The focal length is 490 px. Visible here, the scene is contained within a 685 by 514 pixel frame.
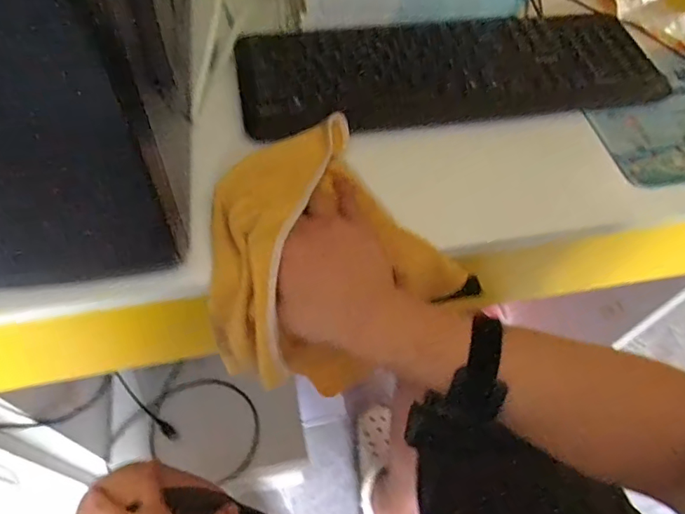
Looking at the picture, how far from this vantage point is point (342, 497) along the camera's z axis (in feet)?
3.34

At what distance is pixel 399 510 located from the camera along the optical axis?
0.84 metres

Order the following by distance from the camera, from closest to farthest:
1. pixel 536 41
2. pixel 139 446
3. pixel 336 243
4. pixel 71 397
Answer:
pixel 336 243
pixel 536 41
pixel 71 397
pixel 139 446

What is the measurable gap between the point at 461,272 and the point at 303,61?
0.26 m

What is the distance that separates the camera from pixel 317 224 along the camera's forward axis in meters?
0.39

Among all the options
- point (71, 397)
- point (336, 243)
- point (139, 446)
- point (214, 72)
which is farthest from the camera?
point (139, 446)

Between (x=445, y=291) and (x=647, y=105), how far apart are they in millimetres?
331

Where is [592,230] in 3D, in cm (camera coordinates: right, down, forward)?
(24.4, -2.6, 48.1)

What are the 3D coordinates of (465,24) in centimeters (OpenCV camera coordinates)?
(13.6, -25.6, 54.6)

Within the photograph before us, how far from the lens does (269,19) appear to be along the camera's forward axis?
557mm

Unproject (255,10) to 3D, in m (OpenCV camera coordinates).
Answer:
(-0.099, -0.280, 0.561)

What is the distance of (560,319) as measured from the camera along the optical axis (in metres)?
0.95

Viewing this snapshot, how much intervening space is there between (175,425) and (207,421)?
0.05 m

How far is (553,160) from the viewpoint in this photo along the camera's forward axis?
512 mm

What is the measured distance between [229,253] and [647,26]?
587 millimetres

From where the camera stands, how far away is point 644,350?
3.847 feet

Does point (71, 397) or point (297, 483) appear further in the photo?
point (297, 483)

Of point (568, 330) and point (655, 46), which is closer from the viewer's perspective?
point (655, 46)

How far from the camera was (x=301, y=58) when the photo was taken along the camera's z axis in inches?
19.21

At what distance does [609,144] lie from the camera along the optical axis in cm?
50.2

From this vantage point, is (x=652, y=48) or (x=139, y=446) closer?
(x=652, y=48)

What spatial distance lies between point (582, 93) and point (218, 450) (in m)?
0.72

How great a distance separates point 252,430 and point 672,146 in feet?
2.27
